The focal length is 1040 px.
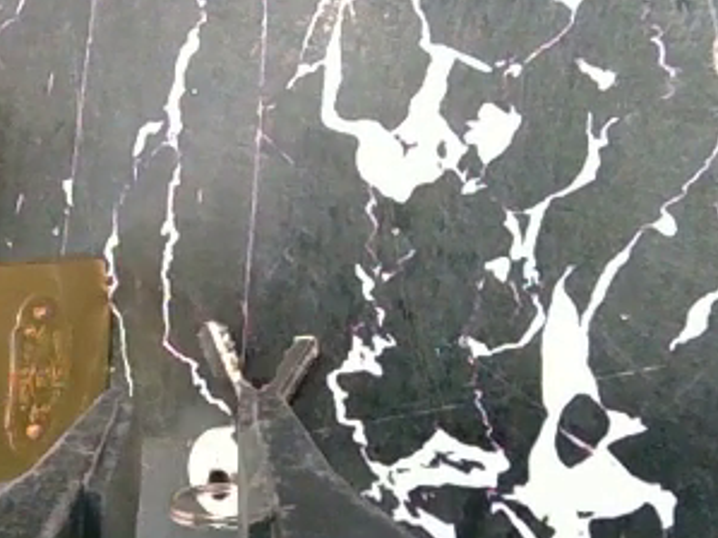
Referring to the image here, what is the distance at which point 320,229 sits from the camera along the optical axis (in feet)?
0.520

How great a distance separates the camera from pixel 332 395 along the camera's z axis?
0.159 metres

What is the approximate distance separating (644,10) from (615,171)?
0.79 inches

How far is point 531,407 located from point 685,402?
0.020m

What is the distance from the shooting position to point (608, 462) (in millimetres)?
140

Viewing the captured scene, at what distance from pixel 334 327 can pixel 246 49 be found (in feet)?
0.149

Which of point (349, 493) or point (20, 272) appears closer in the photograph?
point (349, 493)

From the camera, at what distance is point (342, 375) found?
0.158 metres

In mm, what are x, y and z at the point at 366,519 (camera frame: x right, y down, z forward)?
(0, 23, 95)

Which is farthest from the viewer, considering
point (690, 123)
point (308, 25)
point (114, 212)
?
point (114, 212)

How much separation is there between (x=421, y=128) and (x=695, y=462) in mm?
57

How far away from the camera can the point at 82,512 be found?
0.112 m

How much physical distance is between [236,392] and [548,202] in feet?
0.192

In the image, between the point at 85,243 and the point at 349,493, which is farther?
the point at 85,243

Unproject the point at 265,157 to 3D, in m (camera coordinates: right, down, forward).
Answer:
(-0.015, -0.017, 0.162)

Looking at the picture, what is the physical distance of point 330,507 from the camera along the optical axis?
9.8 centimetres

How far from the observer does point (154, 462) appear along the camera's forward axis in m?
0.177

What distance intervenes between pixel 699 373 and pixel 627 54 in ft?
0.134

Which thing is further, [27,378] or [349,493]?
[27,378]

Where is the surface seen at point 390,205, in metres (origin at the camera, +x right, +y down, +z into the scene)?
(0.004, -0.009, 0.153)

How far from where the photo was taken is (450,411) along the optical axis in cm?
15.0

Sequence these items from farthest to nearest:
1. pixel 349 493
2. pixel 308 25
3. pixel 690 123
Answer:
1. pixel 308 25
2. pixel 690 123
3. pixel 349 493

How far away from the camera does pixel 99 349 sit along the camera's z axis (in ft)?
0.585
